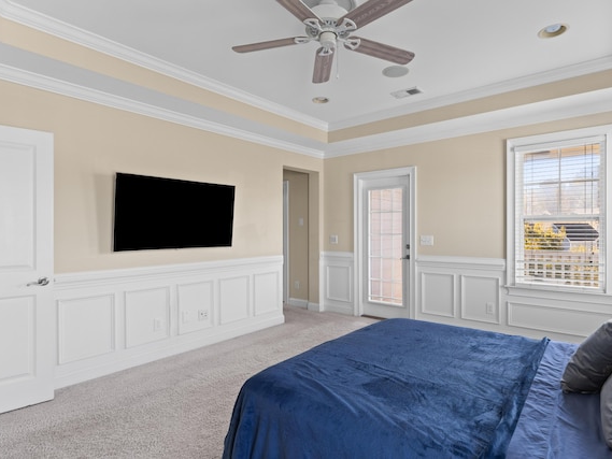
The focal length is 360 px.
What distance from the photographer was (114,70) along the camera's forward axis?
310cm

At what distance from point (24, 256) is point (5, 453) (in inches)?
52.4

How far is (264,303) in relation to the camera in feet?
16.1

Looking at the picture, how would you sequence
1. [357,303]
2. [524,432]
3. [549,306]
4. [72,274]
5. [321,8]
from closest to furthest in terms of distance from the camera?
1. [524,432]
2. [321,8]
3. [72,274]
4. [549,306]
5. [357,303]

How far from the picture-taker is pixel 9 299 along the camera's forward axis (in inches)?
110

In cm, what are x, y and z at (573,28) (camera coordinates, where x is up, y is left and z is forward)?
(153, -204, 269)

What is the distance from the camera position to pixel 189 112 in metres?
3.93

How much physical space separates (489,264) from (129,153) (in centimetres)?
410

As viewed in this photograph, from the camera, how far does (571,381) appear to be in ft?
5.00

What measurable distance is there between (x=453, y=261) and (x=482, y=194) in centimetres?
90

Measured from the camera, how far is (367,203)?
5412mm

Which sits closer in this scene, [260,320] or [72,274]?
[72,274]

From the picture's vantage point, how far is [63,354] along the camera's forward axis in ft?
10.4

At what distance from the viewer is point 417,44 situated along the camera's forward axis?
2.96 meters

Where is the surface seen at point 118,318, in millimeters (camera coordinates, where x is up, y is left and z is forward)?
(-845, 1766, 3523)

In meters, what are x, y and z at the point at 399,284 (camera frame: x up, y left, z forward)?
(-0.77, -1.32, 5.08)

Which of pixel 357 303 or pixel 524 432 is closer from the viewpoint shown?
pixel 524 432

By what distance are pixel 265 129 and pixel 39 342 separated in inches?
122

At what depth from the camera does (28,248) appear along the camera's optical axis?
2.88 m

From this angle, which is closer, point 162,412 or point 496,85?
point 162,412

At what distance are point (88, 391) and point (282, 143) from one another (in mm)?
3598

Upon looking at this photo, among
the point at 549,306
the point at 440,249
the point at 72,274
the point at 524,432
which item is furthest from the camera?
the point at 440,249

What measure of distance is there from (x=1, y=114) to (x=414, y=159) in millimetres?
4290
